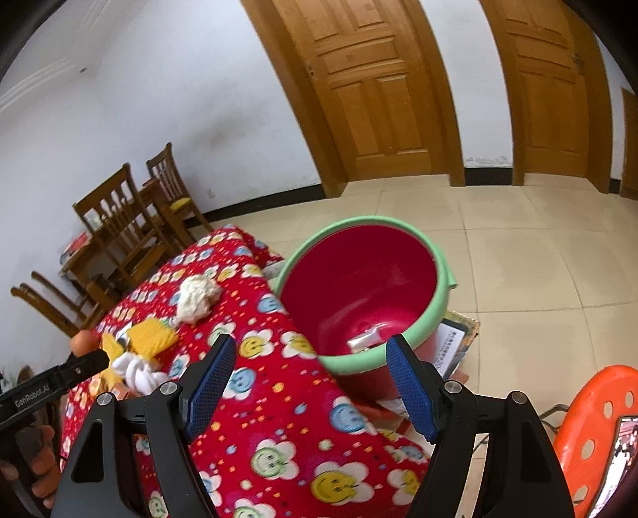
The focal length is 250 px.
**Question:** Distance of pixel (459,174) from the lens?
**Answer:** 1.26 m.

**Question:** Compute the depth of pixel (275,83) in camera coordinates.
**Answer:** 1.22 m.

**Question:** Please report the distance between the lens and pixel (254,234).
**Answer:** 1.77 m.

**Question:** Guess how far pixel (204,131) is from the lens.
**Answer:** 1.62 m.

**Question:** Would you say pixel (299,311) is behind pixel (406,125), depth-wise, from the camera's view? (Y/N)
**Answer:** N.

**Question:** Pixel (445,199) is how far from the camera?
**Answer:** 1.26 m.

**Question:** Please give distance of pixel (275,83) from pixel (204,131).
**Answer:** 0.76 m.

